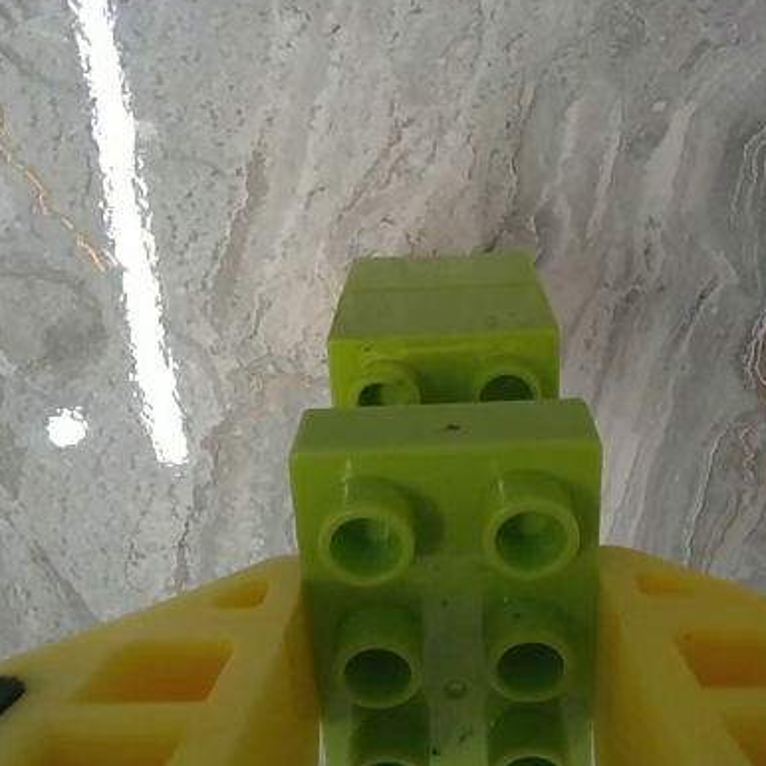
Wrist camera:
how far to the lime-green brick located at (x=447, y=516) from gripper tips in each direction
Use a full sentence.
The move that takes the tool tip to the lime-green brick located at (x=447, y=516), in its own frame, is 0.0 inches to the left, 0.6 inches up and 0.2 inches back.
